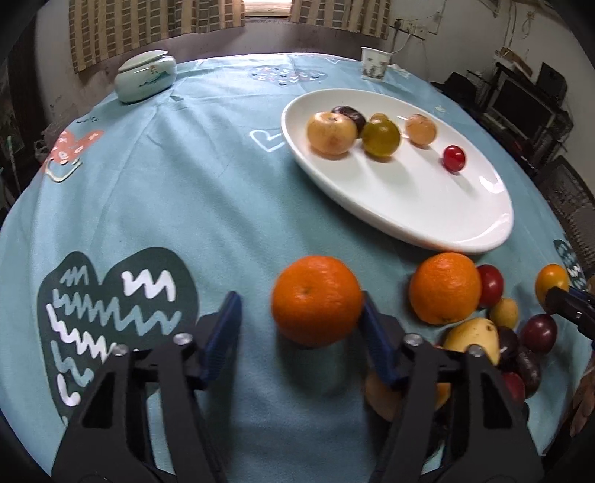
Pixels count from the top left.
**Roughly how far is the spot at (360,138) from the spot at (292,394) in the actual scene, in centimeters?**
23.6 cm

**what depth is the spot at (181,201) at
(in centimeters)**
16.0 cm

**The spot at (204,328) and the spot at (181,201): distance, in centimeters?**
11.3 cm

